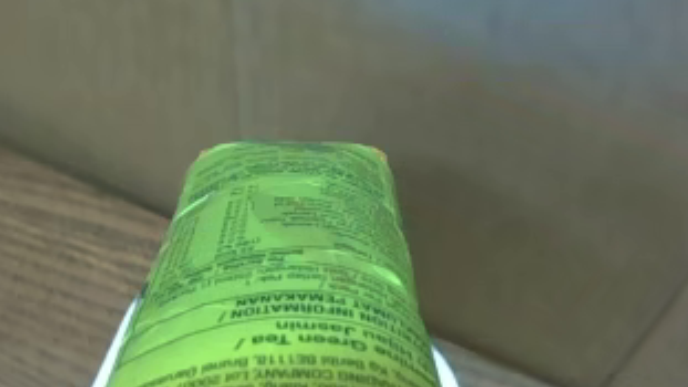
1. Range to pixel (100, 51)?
Depth: 255 mm.
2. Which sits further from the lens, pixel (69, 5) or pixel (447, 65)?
Pixel (69, 5) sits farther back.
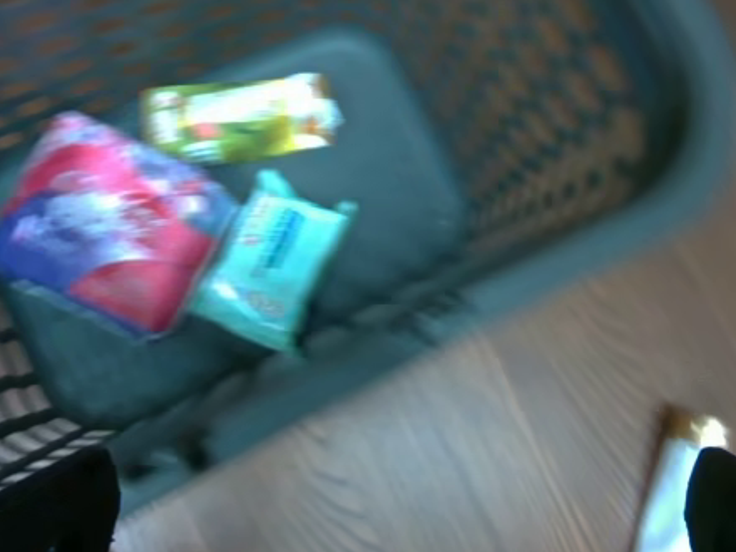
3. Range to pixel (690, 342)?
Depth: 492 mm.
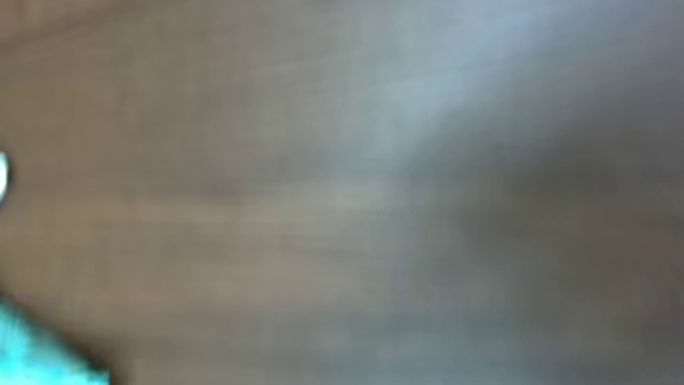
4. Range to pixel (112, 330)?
Depth: 351 mm.
